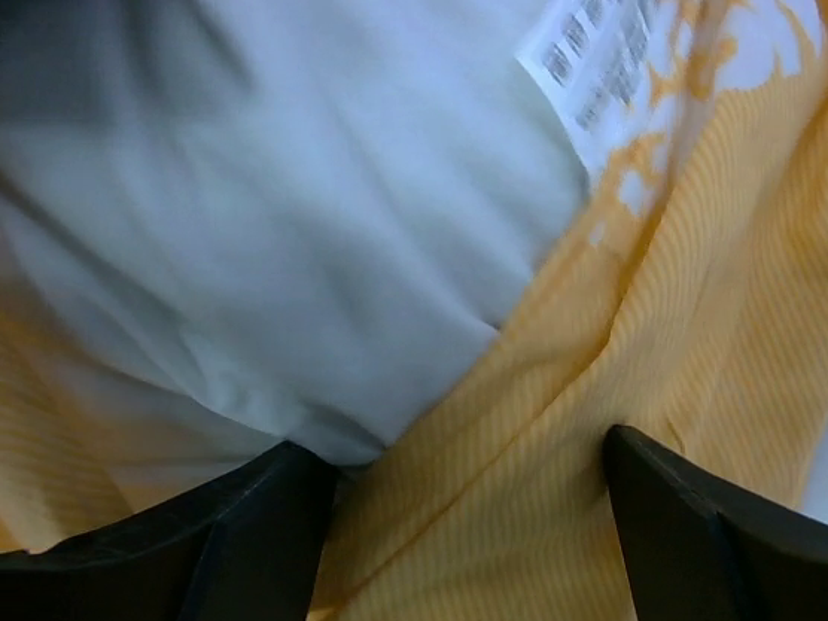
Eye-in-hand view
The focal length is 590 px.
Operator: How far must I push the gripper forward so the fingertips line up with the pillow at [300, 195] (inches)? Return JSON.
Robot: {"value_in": 0.5}
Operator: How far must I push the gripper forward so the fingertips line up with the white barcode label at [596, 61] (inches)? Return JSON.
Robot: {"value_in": 1.9}
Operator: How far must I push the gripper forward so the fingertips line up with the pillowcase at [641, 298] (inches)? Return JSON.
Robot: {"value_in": 0.6}
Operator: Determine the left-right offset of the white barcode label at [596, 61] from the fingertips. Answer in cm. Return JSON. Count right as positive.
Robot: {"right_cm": 3.0}
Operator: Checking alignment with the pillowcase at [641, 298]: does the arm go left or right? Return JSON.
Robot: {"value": "right"}
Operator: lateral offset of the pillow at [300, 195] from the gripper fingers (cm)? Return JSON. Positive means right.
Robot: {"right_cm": -3.0}
